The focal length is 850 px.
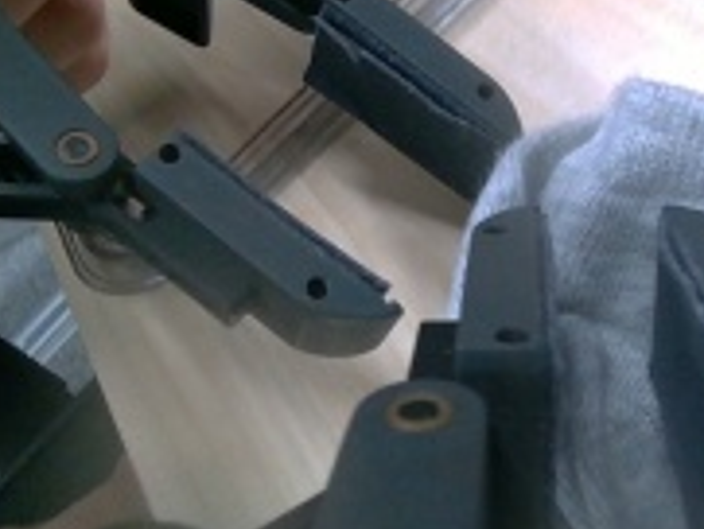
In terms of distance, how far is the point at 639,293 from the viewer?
0.317ft

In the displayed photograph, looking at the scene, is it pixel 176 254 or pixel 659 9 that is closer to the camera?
pixel 176 254

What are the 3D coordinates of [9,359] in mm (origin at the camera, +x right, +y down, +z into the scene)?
(-170, 48, 479)

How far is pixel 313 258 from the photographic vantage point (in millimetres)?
119

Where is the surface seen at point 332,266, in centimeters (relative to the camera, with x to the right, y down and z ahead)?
(-0.2, 0.0, 11.9)

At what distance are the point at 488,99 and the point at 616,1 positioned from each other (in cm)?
4.9

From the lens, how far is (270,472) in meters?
0.161

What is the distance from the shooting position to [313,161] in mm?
191

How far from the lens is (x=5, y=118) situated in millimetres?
120

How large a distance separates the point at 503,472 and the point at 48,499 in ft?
1.259

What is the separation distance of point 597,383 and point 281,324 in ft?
0.163

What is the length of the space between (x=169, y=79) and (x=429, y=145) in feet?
0.389

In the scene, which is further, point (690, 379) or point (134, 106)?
point (134, 106)

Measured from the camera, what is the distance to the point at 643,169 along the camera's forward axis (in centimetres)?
10.4

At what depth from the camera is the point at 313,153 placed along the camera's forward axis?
192 millimetres

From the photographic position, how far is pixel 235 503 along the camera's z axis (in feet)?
0.534

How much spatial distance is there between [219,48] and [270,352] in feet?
0.315

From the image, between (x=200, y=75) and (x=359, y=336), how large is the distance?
0.132m

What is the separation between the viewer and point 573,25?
0.544 ft

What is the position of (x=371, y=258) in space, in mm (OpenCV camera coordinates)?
(5, -1, 170)

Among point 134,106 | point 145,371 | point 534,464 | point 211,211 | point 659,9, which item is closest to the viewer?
point 534,464

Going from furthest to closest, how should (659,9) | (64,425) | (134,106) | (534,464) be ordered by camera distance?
(64,425)
(134,106)
(659,9)
(534,464)

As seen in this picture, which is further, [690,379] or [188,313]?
[188,313]
